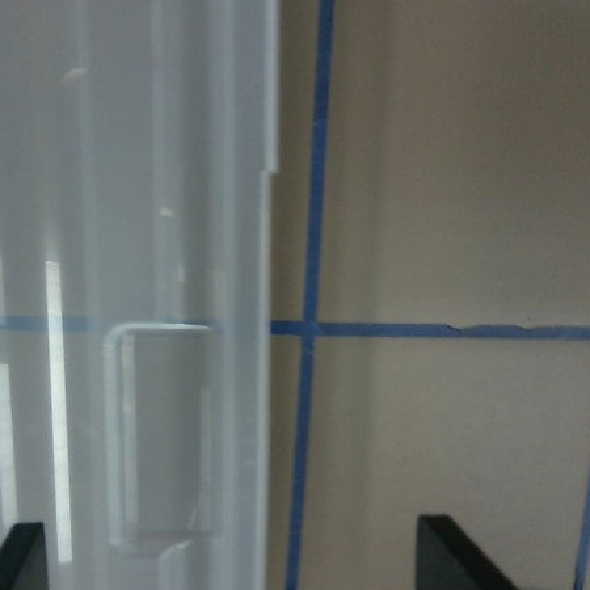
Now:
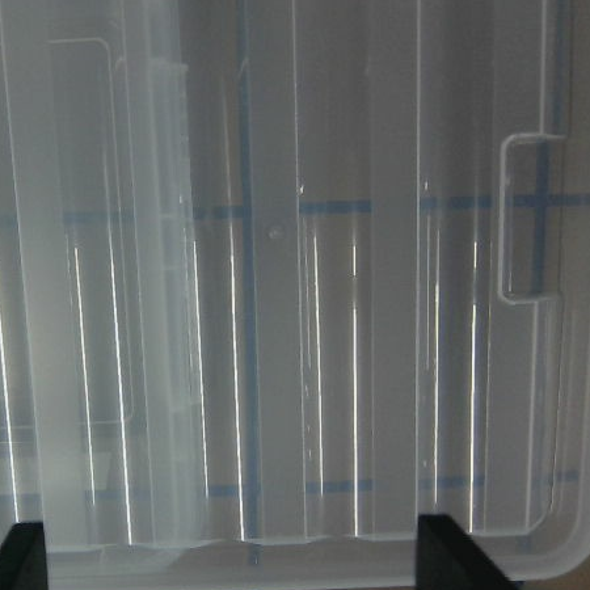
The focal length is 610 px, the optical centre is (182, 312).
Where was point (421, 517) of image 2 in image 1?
on the gripper
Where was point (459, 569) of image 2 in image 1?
on the gripper
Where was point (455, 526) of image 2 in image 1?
on the gripper
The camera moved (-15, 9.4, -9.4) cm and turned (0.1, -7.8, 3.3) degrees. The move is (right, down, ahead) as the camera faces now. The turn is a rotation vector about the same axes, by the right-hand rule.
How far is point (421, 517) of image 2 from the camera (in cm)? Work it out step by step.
Match in image 1: it moves with the camera, so can't triangulate
Depth by eye ≈ 14.1 cm
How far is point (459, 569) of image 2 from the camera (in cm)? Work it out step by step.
Match in image 1: it moves with the camera, so can't triangulate
Depth by eye ≈ 12.1 cm
